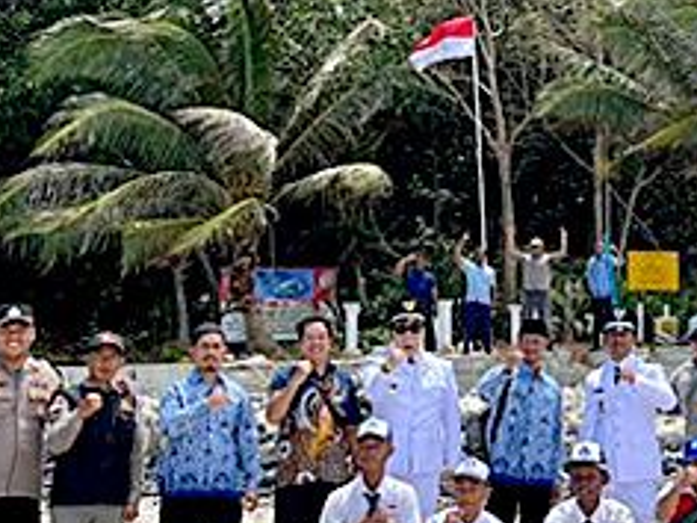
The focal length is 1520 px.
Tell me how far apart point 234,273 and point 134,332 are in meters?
3.74

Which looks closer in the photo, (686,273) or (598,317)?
(598,317)

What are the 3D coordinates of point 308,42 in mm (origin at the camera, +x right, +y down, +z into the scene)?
(-501, -2764, 19310)

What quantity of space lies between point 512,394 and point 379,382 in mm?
721

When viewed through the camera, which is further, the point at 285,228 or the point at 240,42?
the point at 285,228

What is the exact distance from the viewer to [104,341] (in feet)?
25.1

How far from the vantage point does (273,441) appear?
44.1 ft

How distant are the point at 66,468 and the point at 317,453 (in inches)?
48.4

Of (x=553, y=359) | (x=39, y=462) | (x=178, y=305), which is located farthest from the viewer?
(x=178, y=305)

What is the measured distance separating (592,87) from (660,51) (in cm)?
110

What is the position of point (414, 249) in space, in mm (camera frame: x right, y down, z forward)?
(911, -163, 20829)

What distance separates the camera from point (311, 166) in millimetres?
19276

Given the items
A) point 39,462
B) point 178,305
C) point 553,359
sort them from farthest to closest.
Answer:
point 178,305
point 553,359
point 39,462

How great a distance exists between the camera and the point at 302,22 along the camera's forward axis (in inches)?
757

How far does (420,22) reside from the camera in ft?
65.3

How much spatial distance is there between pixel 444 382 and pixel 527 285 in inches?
319

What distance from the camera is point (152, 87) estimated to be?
18016 millimetres

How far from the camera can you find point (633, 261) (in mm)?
17562

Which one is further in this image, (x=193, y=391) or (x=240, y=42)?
(x=240, y=42)

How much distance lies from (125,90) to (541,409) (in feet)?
37.4

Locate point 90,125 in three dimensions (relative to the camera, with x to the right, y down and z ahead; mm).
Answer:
(-2811, -1508, 17151)

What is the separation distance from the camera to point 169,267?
1948cm

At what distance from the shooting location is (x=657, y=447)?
8.33 meters
